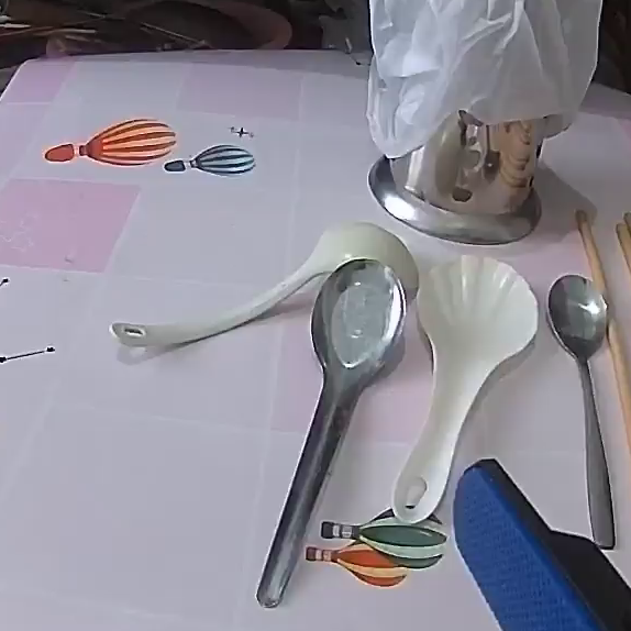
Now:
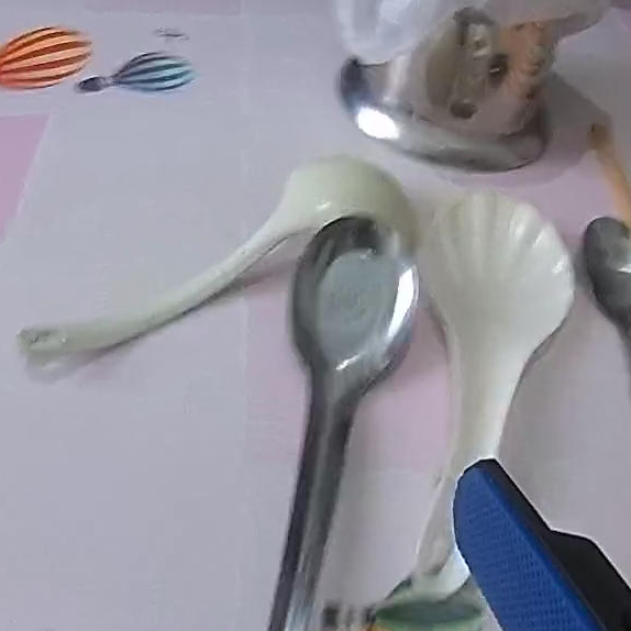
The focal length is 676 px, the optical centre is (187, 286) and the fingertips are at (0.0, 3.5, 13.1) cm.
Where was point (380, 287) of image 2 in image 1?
[380, 309]
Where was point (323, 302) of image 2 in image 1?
[337, 317]
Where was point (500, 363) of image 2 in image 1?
[472, 372]
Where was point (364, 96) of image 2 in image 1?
[390, 185]
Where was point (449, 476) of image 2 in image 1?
[422, 447]
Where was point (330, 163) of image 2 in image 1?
[355, 228]
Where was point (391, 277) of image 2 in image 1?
[389, 302]
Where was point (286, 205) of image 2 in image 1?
[317, 254]
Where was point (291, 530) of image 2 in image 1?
[299, 472]
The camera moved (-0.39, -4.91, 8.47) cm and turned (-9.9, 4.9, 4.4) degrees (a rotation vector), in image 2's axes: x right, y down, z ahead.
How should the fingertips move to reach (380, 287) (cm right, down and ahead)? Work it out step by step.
In image 1: (380, 309)
Lens distortion: small
With the camera's turn undone = (380, 309) rotated by (9.9, -4.9, -4.4) degrees = (317, 180)
Disparity in y = 180 - 287 = -107 px
Pixels from centre = 180 - 286 = -106 px
Depth = (focal length × move down - pixels from centre × move ahead) / disparity = (676 × (-4.91) - (-106) × 8.47) / (-107) = (-3319.16 - (-897.82)) / (-107) = -2421.34 / (-107) = 22.6 cm
Right of the camera ≈ 6.7 cm
Down from the camera ≈ 0.0 cm
From the fingertips = (right, down, depth) - fingertips = (6.7, 0.0, 22.6) - (0.0, 3.5, 13.1) = (6.7, -3.5, 9.5) cm
Is that point where the fingertips would close? no
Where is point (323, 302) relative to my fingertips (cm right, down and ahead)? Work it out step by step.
In image 1: (337, 317)
Lens distortion: small
With the camera's turn undone = (337, 317) rotated by (9.9, -4.9, -4.4) degrees = (276, 191)
Disparity in y = 191 - 302 = -111 px
Pixels from centre = 191 - 286 = -95 px
Depth = (focal length × move down - pixels from centre × move ahead) / disparity = (676 × (-4.91) - (-95) × 8.47) / (-111) = (-3319.16 - (-804.65)) / (-111) = -2514.51 / (-111) = 22.7 cm
Right of the camera = (x - centre x) × depth / focal length = (323 - 187) × 22.7 / 676 = 4.6 cm
Down from the camera = (y - centre y) × depth / focal length = (302 - 286) × 22.7 / 676 = 0.5 cm
From the fingertips = (right, down, depth) - fingertips = (4.6, 0.5, 22.7) - (0.0, 3.5, 13.1) = (4.6, -3.0, 9.6) cm
Is that point where the fingertips would close? no
